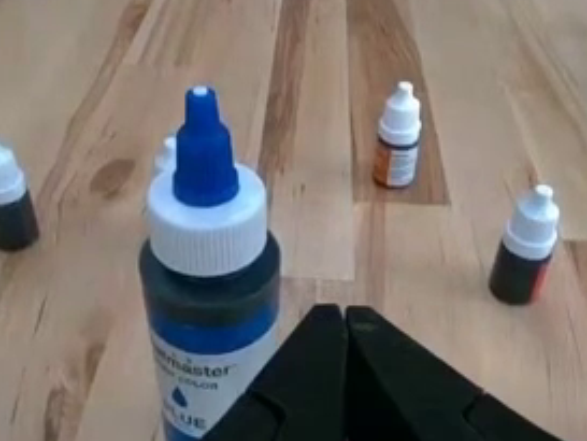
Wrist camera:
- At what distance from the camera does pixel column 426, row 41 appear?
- Maybe 438 millimeters.
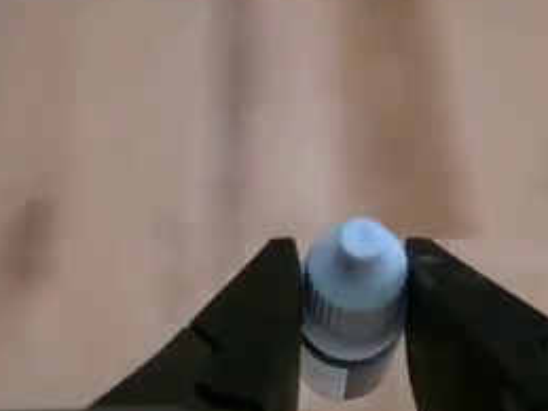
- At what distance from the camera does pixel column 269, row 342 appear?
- Maybe 71 millimeters.
